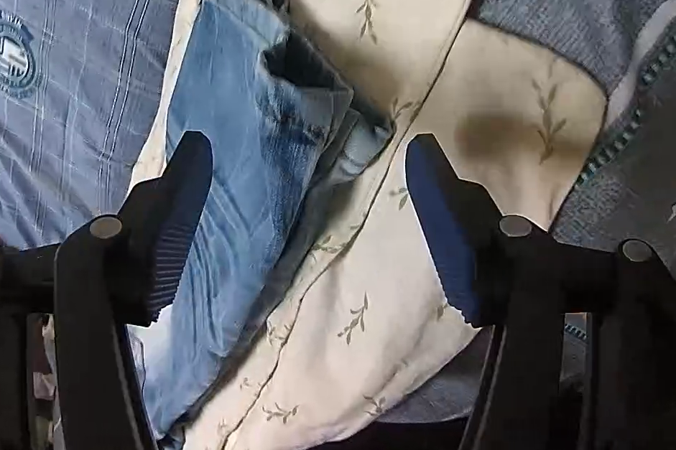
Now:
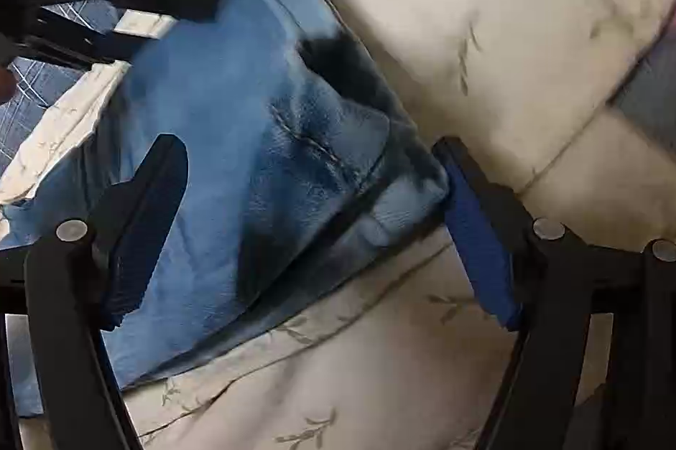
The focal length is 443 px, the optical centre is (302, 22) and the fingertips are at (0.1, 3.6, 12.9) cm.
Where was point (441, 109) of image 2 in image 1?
[363, 60]
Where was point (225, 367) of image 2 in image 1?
[294, 293]
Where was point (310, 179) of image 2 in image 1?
[295, 142]
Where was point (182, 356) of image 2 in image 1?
[263, 295]
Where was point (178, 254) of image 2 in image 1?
[238, 223]
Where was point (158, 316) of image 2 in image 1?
[236, 274]
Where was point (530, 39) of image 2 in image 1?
out of view
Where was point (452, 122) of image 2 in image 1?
[371, 67]
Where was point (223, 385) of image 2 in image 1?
[296, 306]
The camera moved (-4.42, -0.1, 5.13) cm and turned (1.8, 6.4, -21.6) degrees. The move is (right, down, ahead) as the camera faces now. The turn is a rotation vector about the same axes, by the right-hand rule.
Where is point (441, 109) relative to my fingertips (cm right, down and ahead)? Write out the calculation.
In image 1: (363, 60)
Lens distortion: small
Corrected for the turn = (363, 60) rotated by (-1.8, -6.4, 21.6) degrees = (294, 84)
Parallax in x = 294 - 441 = -147 px
Pixels from centre = 294 - 302 = -8 px
Depth = (focal length * move right - pixels from centre * move ahead) / parallax = (443 * (-4.42) - (-8) * 5.13) / (-147) = (-1958.06 - (-41.04)) / (-147) = -1917.02 / (-147) = 13.0 cm
Right of the camera ≈ 4.3 cm
Down from the camera ≈ 2.7 cm
Offset = (right, down, depth) - fingertips = (4.3, 2.7, 13.0) - (0.1, 3.6, 12.9) = (4.2, -0.9, 0.1) cm
Would closing now pinch that exact spot? maybe
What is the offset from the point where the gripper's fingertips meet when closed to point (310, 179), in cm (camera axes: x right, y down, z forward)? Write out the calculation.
In image 1: (295, 142)
Lens distortion: small
Corrected for the turn = (295, 142) rotated by (-1.8, -6.4, 21.6) degrees = (199, 138)
Parallax in x = 199 - 310 = -111 px
Pixels from centre = 199 - 302 = -103 px
Depth = (focal length * move right - pixels from centre * move ahead) / parallax = (443 * (-4.42) - (-103) * 5.13) / (-111) = (-1958.06 - (-528.39)) / (-111) = -1429.67 / (-111) = 12.9 cm
Right of the camera ≈ 0.2 cm
Down from the camera ≈ 4.8 cm
Offset = (right, down, depth) - fingertips = (0.2, 4.8, 12.9) - (0.1, 3.6, 12.9) = (0.1, 1.2, 0.0) cm
Would closing now pinch that exact spot? maybe
